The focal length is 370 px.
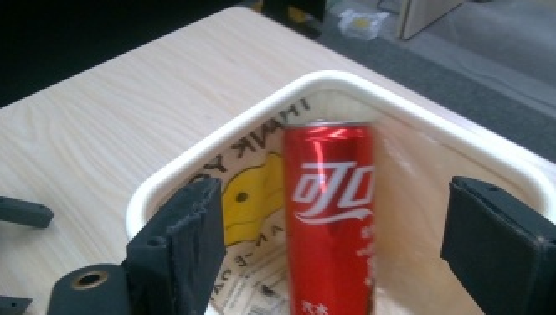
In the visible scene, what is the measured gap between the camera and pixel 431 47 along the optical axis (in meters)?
1.602

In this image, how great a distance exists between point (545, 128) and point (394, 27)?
0.796 meters

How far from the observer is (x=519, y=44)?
1.606 m

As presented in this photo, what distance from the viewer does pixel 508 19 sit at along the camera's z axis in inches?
68.86

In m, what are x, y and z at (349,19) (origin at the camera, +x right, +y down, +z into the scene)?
(0.346, -0.665, 1.764)

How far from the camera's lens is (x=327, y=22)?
1751mm

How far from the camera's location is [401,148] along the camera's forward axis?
221 mm

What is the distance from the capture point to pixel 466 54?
5.134ft

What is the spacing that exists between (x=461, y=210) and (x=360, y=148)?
11.7 cm

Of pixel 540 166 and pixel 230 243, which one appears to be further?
pixel 540 166

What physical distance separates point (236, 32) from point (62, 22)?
1.820ft

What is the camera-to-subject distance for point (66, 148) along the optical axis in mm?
396

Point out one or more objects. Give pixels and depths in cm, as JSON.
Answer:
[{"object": "tub", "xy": [414, 124], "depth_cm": 20.4}, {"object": "printed paper packet", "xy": [240, 216], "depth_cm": 24.8}]

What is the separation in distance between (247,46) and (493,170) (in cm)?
40.3

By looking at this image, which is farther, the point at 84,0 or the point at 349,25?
the point at 349,25

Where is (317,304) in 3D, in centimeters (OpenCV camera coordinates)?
(2.3, 8.5, 20.5)

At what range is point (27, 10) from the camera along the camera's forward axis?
2.664 ft

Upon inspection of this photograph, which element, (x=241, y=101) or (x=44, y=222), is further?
(x=241, y=101)
